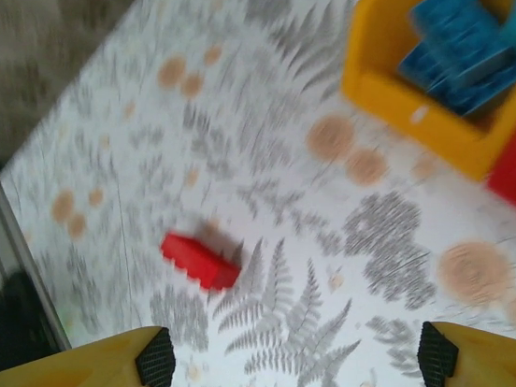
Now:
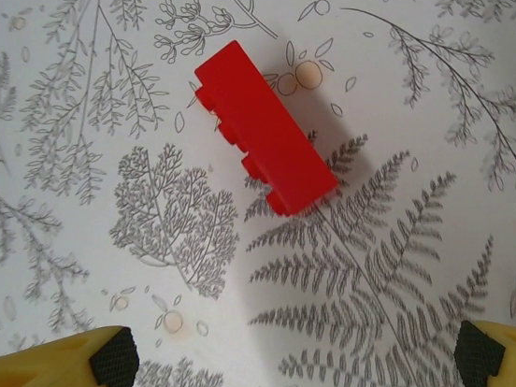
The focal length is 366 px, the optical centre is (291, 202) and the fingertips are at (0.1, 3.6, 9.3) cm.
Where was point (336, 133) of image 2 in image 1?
[230, 245]
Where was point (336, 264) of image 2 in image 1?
[250, 306]
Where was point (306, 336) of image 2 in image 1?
[250, 348]
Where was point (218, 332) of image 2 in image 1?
[213, 366]
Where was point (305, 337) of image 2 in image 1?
[250, 349]
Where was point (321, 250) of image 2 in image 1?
[242, 302]
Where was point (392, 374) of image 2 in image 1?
[293, 348]
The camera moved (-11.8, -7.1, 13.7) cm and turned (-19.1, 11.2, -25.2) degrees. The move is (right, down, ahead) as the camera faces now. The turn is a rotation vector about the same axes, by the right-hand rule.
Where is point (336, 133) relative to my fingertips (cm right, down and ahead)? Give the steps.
In image 1: (230, 245)
Lens distortion: small
Corrected for the turn = (230, 245) rotated by (19.1, -11.2, 25.2) degrees = (166, 74)
Disparity in x = 166 - 336 = -170 px
Pixels from centre = 166 - 291 = -125 px
Depth = (focal length · move right - pixels from centre · move ahead) / disparity = (366 · (-11.8) - (-125) · 13.7) / (-170) = (-4318.8 - (-1712.5)) / (-170) = -2606.3 / (-170) = 15.3 cm
Right of the camera = (x - centre x) · depth / focal length = (336 - 291) · 15.3 / 366 = 1.9 cm
Down from the camera = (y - centre y) · depth / focal length = (133 - 202) · 15.3 / 366 = -2.9 cm
From the fingertips = (right, down, depth) - fingertips = (1.9, -2.9, 15.3) - (0.1, 3.6, 9.3) = (1.8, -6.5, 6.0) cm
Between the fingers? no
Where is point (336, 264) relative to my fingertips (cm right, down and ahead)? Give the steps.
In image 1: (250, 306)
Lens distortion: small
Corrected for the turn = (250, 306) rotated by (19.1, -11.2, 25.2) degrees = (164, 143)
Disparity in x = 164 - 336 = -172 px
Pixels from centre = 164 - 291 = -127 px
Depth = (focal length · move right - pixels from centre · move ahead) / disparity = (366 · (-11.8) - (-127) · 13.7) / (-172) = (-4318.8 - (-1739.9)) / (-172) = -2578.9 / (-172) = 15.0 cm
Right of the camera = (x - centre x) · depth / focal length = (336 - 291) · 15.0 / 366 = 1.8 cm
Down from the camera = (y - centre y) · depth / focal length = (264 - 202) · 15.0 / 366 = 2.5 cm
From the fingertips = (right, down, depth) - fingertips = (1.8, 2.5, 15.0) - (0.1, 3.6, 9.3) = (1.7, -1.1, 5.7) cm
Between the fingers? no
